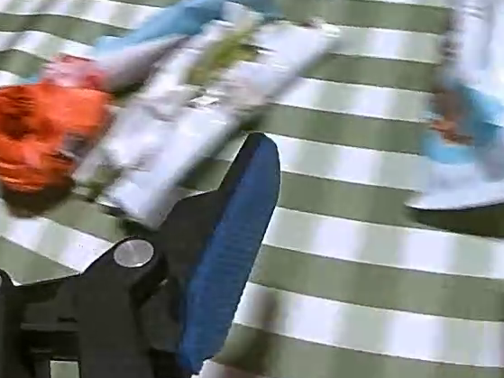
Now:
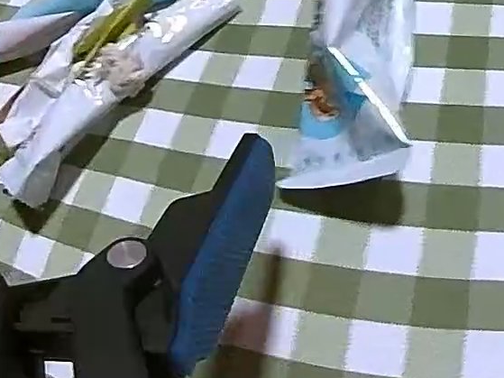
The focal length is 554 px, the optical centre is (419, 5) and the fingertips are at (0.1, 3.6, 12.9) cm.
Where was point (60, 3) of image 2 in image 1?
[165, 25]
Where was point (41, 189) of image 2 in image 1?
[159, 210]
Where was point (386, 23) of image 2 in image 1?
[497, 61]
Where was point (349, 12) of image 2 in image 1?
[478, 51]
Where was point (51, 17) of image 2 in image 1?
[160, 40]
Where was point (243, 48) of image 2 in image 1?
[353, 77]
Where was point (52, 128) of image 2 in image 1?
[174, 151]
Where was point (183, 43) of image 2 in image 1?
[295, 71]
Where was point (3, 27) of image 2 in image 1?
[116, 49]
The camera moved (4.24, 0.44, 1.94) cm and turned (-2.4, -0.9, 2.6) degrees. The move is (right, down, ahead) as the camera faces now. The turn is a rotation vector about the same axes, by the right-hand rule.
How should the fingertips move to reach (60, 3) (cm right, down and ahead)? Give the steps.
In image 1: (165, 25)
Lens distortion: too large to triangulate
Depth by eye ≈ 18.9 cm
Right of the camera ≈ -14.4 cm
Down from the camera ≈ -0.1 cm
Offset = (right, down, depth) - fingertips = (-14.4, -0.1, 18.9) - (0.1, 3.6, 12.9) = (-14.5, -3.7, 6.0) cm
Between the fingers? no
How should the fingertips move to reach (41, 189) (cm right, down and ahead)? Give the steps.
In image 1: (159, 210)
Lens distortion: too large to triangulate
Depth by eye ≈ 13.6 cm
Right of the camera ≈ -11.8 cm
Down from the camera ≈ 5.7 cm
Offset = (right, down, depth) - fingertips = (-11.8, 5.7, 13.6) - (0.1, 3.6, 12.9) = (-11.9, 2.1, 0.7) cm
Between the fingers? no
